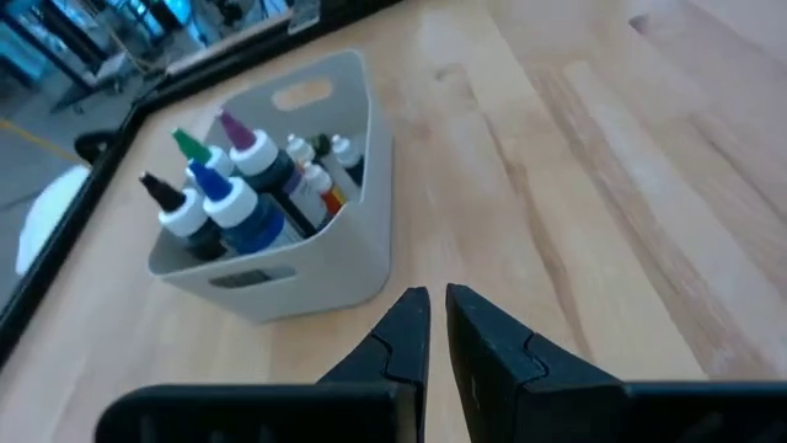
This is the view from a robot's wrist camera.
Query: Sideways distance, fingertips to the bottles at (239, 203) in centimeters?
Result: 9.6 cm left.
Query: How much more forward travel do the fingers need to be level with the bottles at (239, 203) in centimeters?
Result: 11.0 cm.
